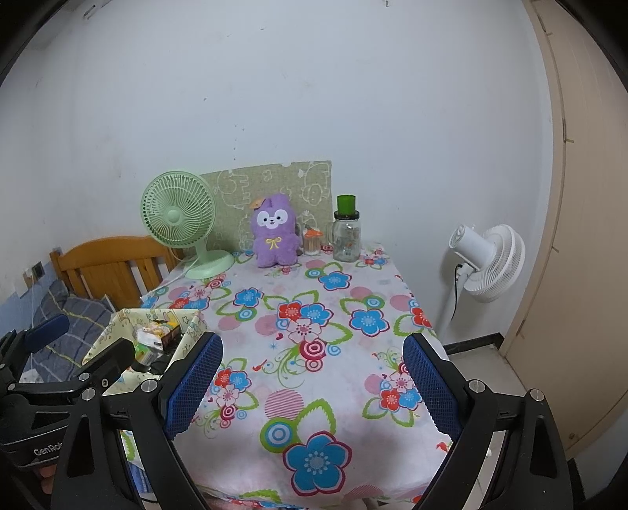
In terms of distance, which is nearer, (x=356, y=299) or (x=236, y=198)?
(x=356, y=299)

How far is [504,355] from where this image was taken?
3.415ft

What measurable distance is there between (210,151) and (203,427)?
74.5cm

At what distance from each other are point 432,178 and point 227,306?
75.5cm

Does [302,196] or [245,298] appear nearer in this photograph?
[245,298]

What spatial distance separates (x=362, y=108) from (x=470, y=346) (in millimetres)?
1349

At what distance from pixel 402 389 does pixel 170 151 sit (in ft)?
2.987

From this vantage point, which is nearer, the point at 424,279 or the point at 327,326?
the point at 327,326

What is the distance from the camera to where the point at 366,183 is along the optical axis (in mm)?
735

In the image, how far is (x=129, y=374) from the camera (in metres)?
0.237

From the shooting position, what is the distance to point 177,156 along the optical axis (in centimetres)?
65.9

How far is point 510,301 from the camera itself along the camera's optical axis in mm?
989

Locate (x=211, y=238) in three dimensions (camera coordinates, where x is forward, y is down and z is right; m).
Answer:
(0.805, -0.106, -0.359)

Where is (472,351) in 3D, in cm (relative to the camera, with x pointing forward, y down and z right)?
(116.5, 50.0, 97.0)

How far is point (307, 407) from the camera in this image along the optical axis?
1.012ft

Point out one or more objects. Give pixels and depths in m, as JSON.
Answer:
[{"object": "small jar", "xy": [312, 241], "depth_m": 0.734}, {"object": "purple plush rabbit", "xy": [274, 234], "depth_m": 0.680}, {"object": "flowered table", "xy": [314, 353], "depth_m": 0.403}, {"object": "cream fabric box", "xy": [118, 326], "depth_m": 0.344}, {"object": "green desk fan", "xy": [179, 218], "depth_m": 0.532}, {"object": "white floor fan", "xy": [487, 259], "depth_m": 0.646}]

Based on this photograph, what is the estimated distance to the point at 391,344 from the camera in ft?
1.333

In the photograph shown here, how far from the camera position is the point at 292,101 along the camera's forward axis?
1.982 feet
